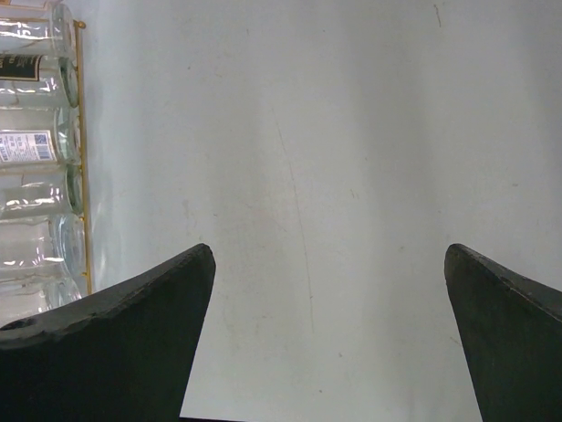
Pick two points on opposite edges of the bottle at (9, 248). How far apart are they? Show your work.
Real size ≈ 8.3 cm
Endpoints: (7, 220), (13, 279)
Size in pixels = sqrt((13 - 7)^2 + (279 - 220)^2) = 59 px
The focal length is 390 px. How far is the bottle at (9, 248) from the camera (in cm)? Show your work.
Depth = focal length * real size / size in pixels = 390 * 8.3 / 59 = 54.9 cm
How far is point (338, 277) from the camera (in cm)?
40.5
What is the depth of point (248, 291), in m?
0.46
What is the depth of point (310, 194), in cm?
42.8
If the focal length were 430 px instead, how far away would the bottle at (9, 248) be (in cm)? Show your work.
Depth = focal length * real size / size in pixels = 430 * 8.3 / 59 = 60.5 cm
